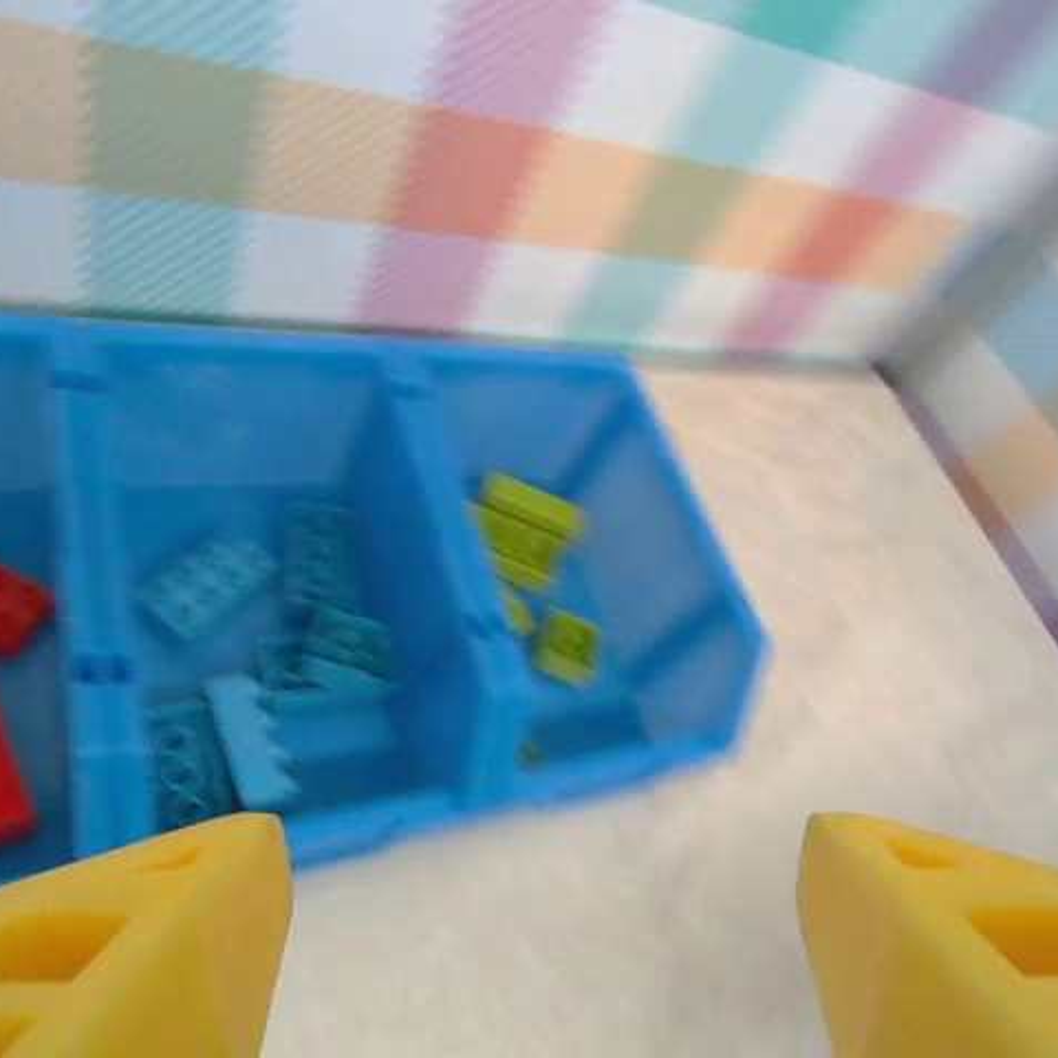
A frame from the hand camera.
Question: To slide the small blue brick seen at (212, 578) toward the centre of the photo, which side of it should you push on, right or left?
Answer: left

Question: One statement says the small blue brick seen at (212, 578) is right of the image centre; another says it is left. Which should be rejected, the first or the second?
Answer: the first

